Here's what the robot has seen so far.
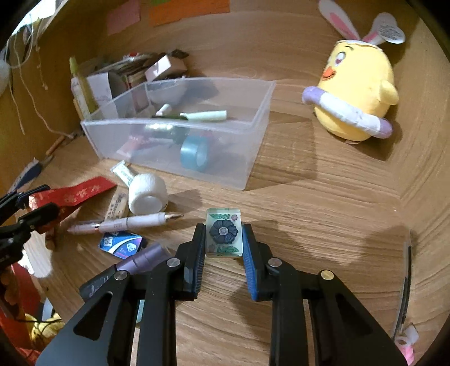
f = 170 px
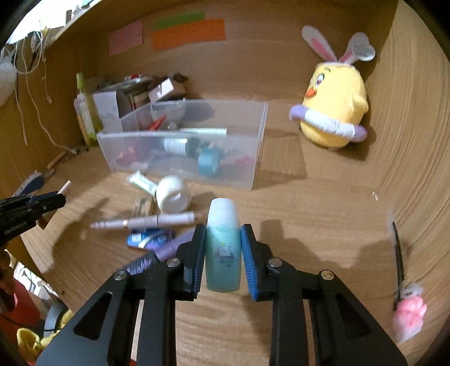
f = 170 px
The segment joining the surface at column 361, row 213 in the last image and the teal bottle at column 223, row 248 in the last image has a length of 7.7 inches.
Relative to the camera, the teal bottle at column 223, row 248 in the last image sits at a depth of 4.2 inches.
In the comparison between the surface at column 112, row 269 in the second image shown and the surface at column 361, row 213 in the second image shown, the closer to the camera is the surface at column 112, row 269 in the second image shown.
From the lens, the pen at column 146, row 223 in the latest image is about 6.6 inches away.
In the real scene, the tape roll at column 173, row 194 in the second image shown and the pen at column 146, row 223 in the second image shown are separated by 1.6 inches, point to point.
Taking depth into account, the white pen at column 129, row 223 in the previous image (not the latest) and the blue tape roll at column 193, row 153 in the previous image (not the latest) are 3.5 inches apart.
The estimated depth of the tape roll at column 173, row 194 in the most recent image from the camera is 6.9 inches.
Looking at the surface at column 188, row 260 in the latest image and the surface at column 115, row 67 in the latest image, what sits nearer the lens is the surface at column 188, row 260 in the latest image.
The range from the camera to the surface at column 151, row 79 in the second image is 14.1 inches.
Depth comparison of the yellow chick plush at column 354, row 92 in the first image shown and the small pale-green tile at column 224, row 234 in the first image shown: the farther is the yellow chick plush.
